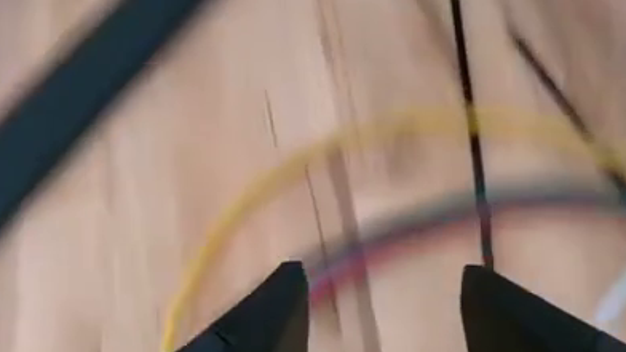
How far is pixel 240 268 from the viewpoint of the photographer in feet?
0.832

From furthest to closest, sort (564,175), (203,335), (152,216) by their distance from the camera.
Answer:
(152,216), (564,175), (203,335)

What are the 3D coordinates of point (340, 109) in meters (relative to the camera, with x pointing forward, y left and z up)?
(0.280, -0.015, 0.035)

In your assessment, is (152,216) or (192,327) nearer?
(192,327)

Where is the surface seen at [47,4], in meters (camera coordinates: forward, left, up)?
(0.344, 0.169, 0.109)

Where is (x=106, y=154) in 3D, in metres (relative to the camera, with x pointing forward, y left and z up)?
(0.292, 0.113, 0.011)

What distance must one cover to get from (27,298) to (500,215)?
0.784 feet

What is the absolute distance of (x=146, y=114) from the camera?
0.299 metres

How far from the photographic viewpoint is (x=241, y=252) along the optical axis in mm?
257

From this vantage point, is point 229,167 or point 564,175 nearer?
point 564,175

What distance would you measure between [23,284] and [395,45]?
0.234m

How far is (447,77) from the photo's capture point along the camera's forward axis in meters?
0.277

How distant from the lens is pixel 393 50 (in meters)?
0.289

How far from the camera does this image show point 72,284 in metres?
0.265

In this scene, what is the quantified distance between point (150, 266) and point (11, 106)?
13.3 cm

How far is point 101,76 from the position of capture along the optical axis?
30.6cm

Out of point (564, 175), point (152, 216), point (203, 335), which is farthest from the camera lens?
point (152, 216)

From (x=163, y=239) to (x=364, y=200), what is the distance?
0.104 metres

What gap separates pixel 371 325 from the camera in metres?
0.232

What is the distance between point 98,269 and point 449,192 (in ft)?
0.593

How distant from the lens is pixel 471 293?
95 millimetres

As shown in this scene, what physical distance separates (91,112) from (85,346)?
0.413 feet
